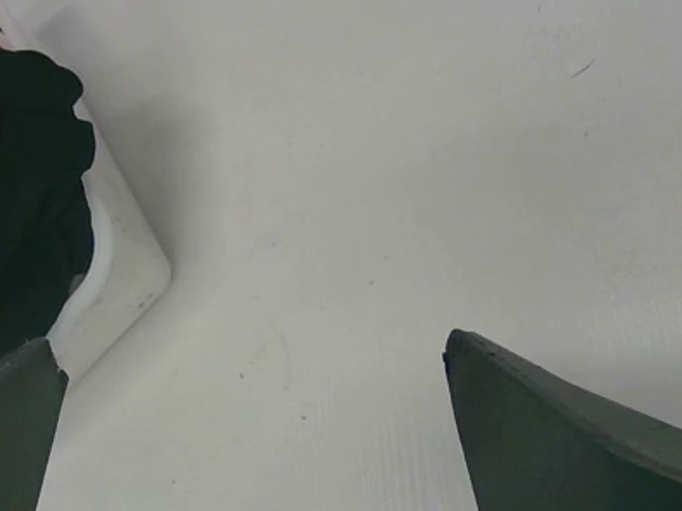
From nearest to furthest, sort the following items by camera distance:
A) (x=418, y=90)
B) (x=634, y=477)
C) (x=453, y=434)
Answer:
(x=634, y=477) < (x=453, y=434) < (x=418, y=90)

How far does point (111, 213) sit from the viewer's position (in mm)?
390

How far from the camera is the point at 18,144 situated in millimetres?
368

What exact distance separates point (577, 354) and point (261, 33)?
0.31 metres

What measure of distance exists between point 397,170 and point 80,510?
0.34m

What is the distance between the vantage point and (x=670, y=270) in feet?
1.08

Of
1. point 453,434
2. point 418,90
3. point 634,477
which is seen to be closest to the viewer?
point 634,477

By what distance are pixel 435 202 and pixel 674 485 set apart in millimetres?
326

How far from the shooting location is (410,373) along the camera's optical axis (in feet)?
1.25

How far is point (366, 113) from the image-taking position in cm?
42.9

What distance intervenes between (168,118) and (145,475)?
0.886ft

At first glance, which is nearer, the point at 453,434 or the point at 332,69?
the point at 453,434

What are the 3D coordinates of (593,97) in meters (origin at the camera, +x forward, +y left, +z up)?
(0.363, -0.128, 0.081)

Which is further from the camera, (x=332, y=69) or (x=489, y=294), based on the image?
(x=332, y=69)

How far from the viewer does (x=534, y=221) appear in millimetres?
364

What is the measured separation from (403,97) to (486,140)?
0.203 ft

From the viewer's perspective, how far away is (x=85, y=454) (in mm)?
493

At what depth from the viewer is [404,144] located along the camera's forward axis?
16.20 inches

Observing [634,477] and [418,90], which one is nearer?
[634,477]

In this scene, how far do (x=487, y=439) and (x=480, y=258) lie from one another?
0.25 m

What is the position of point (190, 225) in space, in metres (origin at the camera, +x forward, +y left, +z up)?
(0.485, 0.110, 0.022)

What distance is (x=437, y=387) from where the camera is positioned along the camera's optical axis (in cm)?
37.1

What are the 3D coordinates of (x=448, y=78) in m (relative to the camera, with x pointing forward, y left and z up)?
(0.406, -0.061, 0.103)
